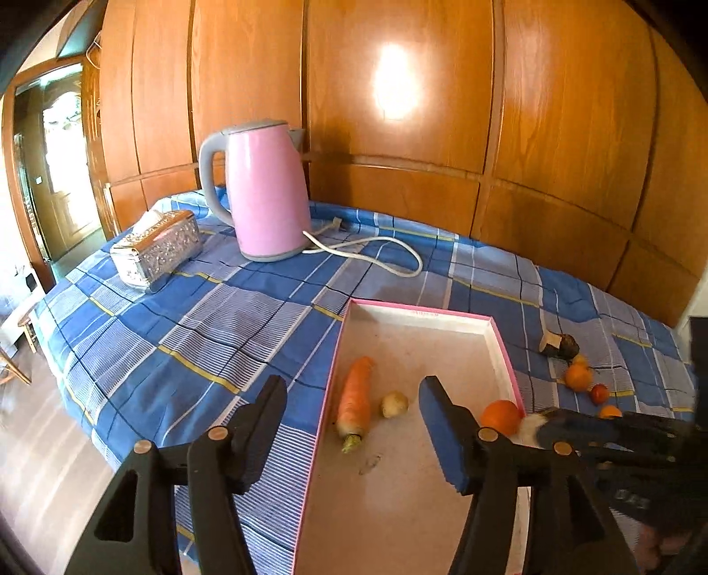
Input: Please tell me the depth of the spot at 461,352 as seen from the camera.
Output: 0.31 m.
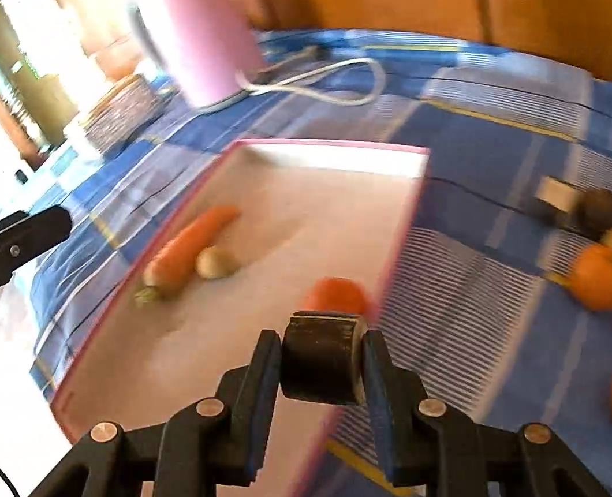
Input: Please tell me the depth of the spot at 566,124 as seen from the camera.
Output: 0.25 m.
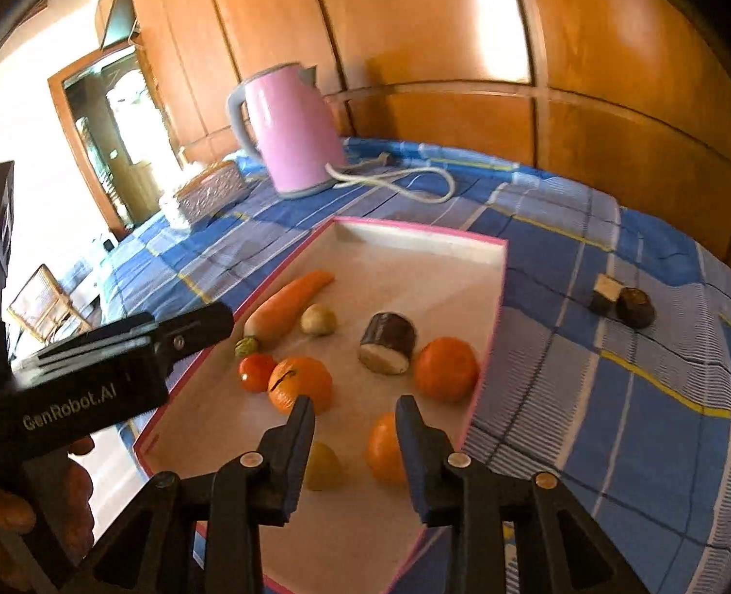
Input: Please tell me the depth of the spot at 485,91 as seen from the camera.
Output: 0.37 m.
